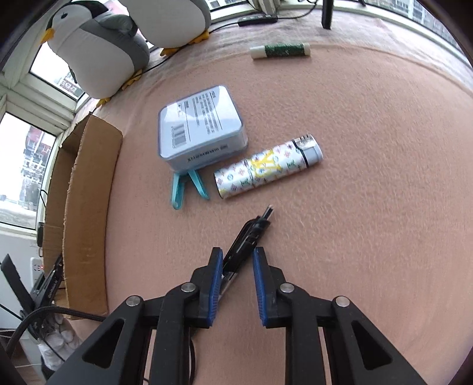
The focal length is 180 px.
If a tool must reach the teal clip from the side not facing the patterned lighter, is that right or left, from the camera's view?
left

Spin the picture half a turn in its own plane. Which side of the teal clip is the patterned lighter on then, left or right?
left

